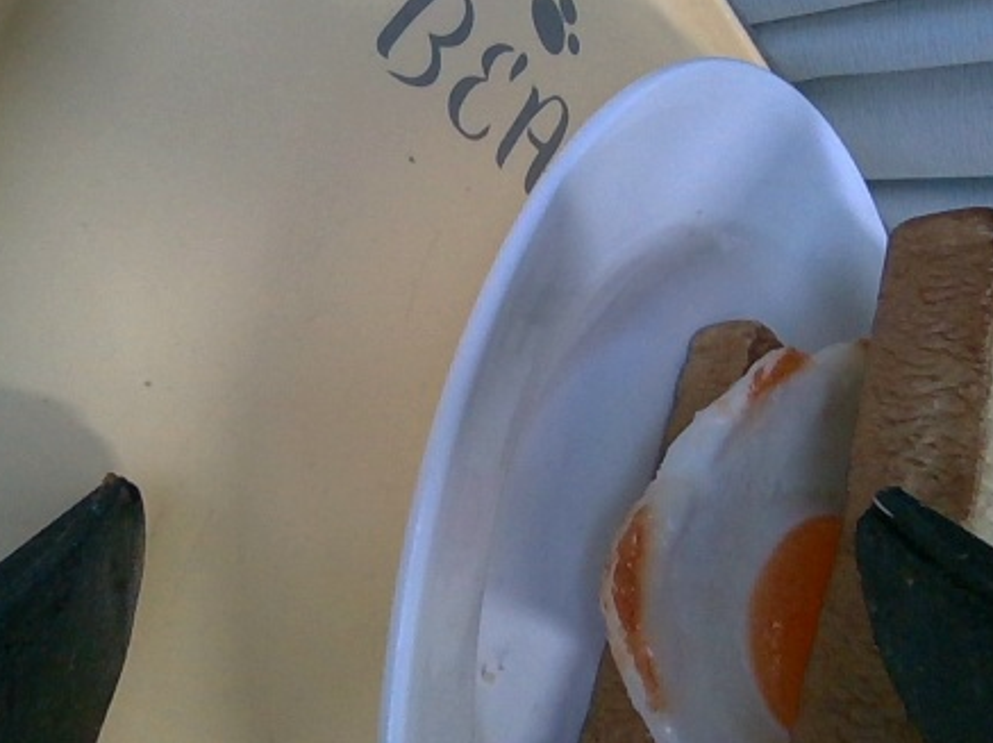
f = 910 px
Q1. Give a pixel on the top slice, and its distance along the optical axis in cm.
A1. x=950, y=423, 14 centimeters

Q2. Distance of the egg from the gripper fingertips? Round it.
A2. Around 7 centimeters

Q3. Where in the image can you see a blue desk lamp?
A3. I can't spot any blue desk lamp.

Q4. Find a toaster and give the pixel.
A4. I don't see the toaster anywhere in the frame.

